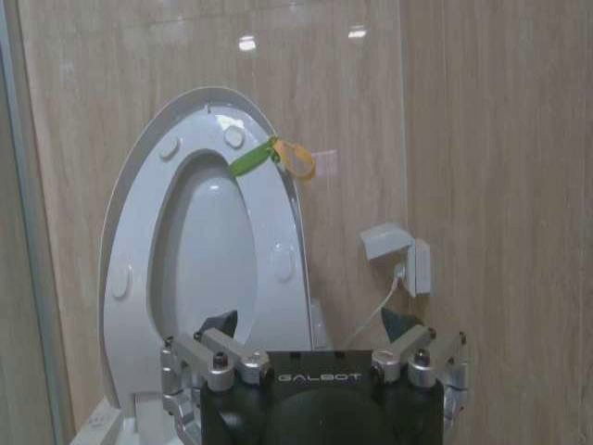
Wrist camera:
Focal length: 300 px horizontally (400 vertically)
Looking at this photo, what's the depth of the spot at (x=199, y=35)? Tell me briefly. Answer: It's roughly 83.9cm from the lens.
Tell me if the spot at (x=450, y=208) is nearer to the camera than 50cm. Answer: nope
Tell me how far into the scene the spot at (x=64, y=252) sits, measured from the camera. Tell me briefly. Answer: The camera is 88.0cm from the spot at (x=64, y=252).
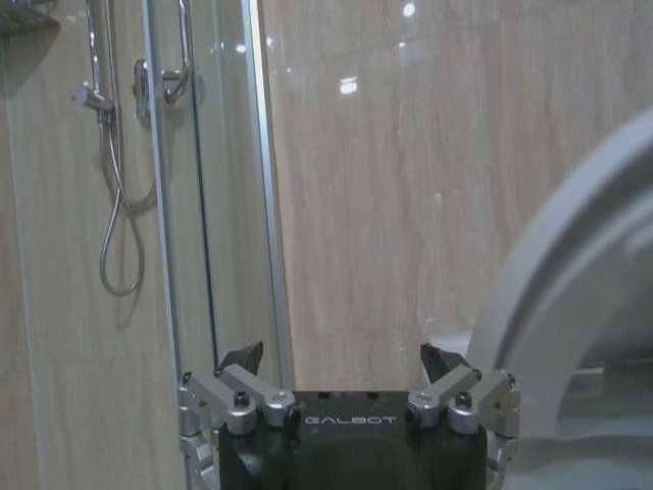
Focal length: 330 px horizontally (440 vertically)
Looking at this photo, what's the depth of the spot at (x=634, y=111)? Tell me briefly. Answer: It's roughly 81.6cm from the lens.
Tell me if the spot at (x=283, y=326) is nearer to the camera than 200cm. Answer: yep
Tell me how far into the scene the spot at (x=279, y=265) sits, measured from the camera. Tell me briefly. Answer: The camera is 96.8cm from the spot at (x=279, y=265).
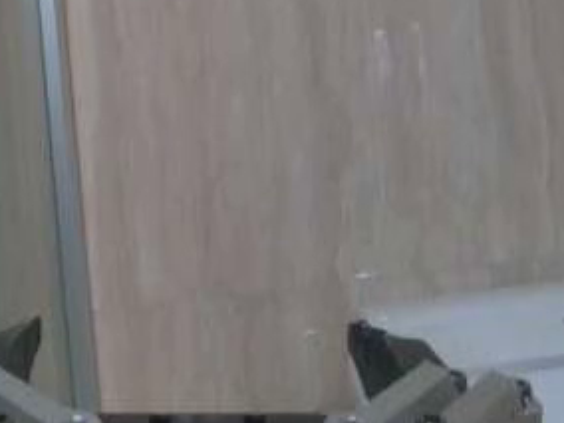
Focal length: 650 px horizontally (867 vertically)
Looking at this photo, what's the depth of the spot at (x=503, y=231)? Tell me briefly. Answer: It's roughly 93.7cm from the lens.
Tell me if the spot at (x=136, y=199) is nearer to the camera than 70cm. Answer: nope
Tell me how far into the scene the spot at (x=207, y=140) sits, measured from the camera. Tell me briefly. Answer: The camera is 93.7cm from the spot at (x=207, y=140).
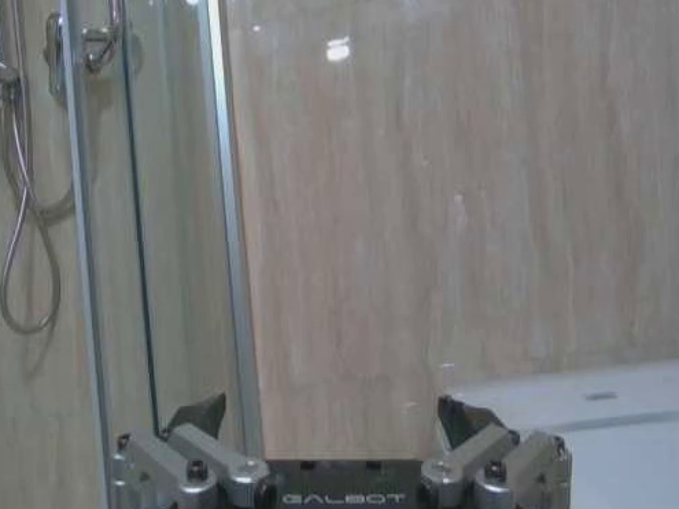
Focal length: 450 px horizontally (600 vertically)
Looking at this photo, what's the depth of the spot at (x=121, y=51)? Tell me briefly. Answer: It's roughly 57.1cm from the lens.
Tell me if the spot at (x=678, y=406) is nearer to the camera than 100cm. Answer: yep
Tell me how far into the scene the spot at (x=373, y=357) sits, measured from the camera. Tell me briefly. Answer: The camera is 92.0cm from the spot at (x=373, y=357).
